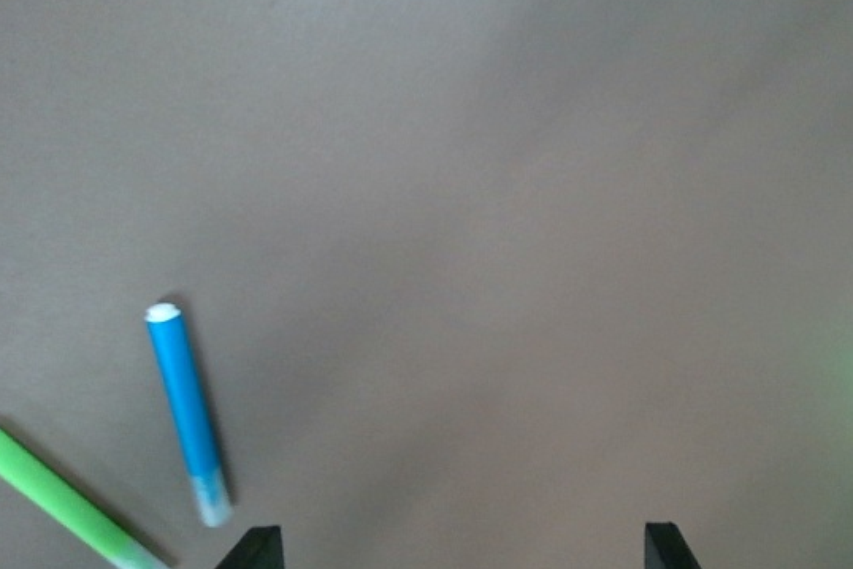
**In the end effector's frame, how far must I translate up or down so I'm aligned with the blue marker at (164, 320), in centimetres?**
3.9 cm up.

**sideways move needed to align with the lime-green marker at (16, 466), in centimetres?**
23.3 cm to the left.

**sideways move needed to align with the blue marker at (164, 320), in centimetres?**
15.5 cm to the left.

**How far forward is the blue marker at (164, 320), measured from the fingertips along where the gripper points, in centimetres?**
~14.2 cm.

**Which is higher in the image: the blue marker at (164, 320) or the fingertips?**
The blue marker at (164, 320).

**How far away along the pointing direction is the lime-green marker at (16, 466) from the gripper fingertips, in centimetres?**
~14.0 cm.

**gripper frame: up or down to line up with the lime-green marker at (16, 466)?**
Down.

